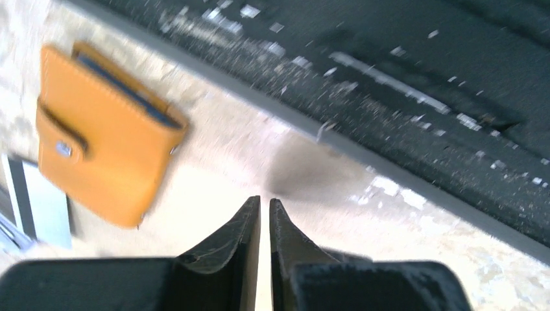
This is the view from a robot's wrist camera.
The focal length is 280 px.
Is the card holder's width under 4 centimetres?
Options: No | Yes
No
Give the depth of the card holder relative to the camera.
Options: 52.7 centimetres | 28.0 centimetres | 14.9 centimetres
14.9 centimetres
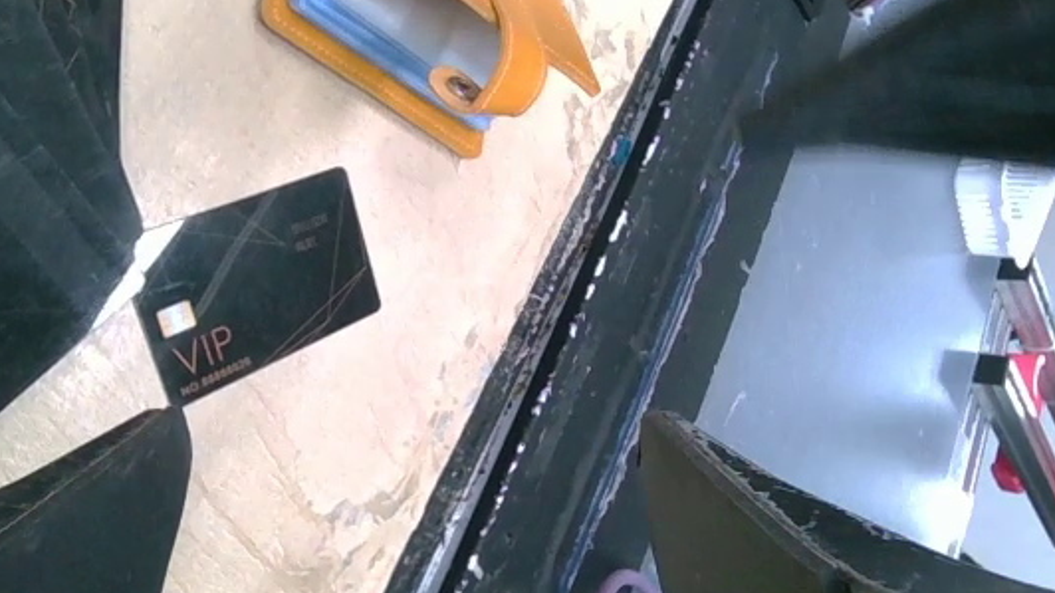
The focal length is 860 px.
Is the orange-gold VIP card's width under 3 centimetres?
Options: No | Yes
No
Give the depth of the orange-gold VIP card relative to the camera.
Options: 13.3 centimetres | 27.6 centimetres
27.6 centimetres
